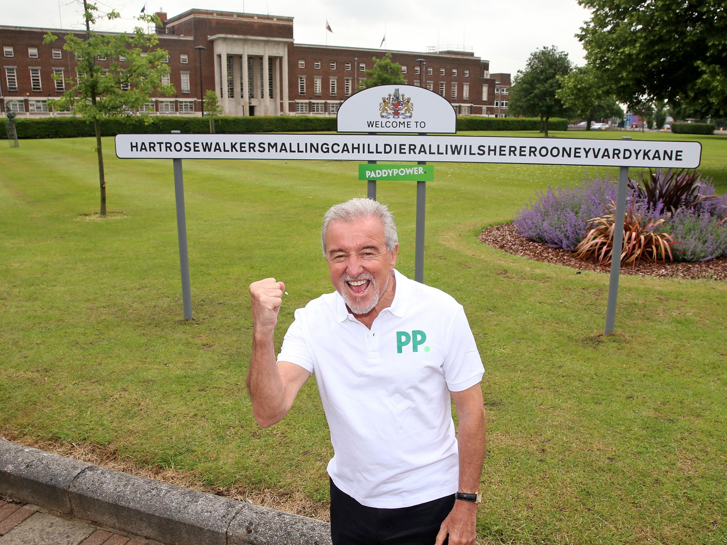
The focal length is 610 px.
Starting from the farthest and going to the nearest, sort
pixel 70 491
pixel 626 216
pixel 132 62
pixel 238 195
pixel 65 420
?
pixel 238 195 → pixel 132 62 → pixel 626 216 → pixel 65 420 → pixel 70 491

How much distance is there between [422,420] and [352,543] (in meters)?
0.56

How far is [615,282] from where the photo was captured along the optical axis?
5.94 metres

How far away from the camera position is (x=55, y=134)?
158 feet

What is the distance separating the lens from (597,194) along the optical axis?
10.4 meters

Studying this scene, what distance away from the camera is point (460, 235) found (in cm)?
1109

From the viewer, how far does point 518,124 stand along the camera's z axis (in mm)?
72375

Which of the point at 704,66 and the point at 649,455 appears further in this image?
the point at 704,66

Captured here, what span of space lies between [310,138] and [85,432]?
2864 mm

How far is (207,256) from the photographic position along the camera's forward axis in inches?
383

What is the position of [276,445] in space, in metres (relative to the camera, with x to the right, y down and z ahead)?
(-0.58, 1.15, 4.07)

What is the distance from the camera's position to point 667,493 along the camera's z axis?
11.4 feet

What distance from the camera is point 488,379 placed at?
5043 millimetres

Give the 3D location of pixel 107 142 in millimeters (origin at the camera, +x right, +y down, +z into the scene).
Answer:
(-17143, -8744, 40875)

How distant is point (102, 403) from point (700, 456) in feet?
13.8

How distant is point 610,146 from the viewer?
510 cm

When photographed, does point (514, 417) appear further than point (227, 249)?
No

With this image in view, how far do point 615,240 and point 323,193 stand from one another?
1195 cm

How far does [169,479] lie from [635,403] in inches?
132

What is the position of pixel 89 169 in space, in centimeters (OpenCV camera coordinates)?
(-1083, -407, 2408)

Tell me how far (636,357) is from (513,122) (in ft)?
229

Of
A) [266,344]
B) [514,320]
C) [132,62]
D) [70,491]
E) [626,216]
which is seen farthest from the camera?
[132,62]

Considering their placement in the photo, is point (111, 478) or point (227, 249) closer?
point (111, 478)
